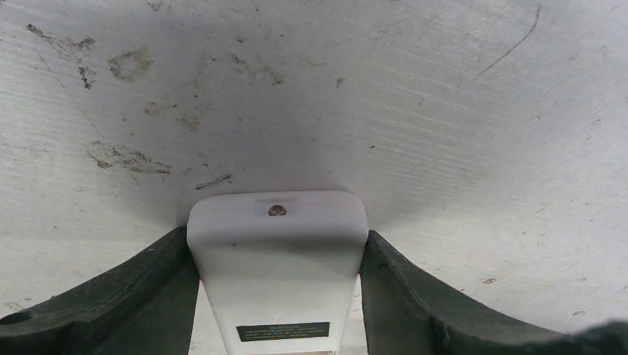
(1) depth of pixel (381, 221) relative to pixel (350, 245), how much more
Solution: 2 centimeters
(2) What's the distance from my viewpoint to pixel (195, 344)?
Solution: 23 centimeters
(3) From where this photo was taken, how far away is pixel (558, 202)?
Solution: 15 centimeters
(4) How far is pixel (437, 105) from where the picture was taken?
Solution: 11 centimeters
